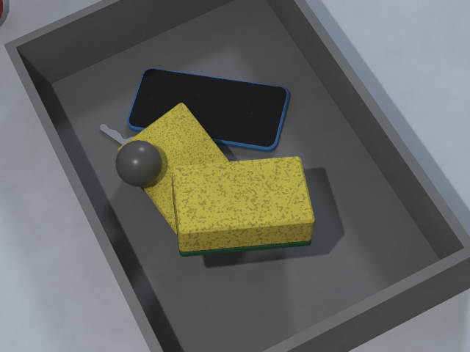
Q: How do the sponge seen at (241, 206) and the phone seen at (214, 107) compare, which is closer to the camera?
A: The sponge.
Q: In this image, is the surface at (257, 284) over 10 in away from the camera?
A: Yes.
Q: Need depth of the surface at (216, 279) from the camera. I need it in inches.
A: 34.0 in.
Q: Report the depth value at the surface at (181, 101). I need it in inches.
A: 37.2 in.
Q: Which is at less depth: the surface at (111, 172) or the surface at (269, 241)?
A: The surface at (269, 241).
